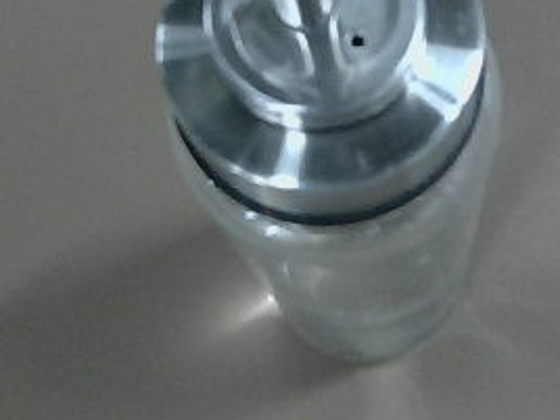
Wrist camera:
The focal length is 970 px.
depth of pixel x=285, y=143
0.143 meters
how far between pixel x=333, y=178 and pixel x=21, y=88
0.215 meters
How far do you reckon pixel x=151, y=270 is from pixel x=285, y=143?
0.176 meters
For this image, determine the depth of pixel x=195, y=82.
0.146 meters
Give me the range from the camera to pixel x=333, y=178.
0.143 meters
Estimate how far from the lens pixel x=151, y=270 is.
0.311 meters
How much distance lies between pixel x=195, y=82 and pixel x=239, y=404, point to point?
0.170 meters
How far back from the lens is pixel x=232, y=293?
0.306 meters
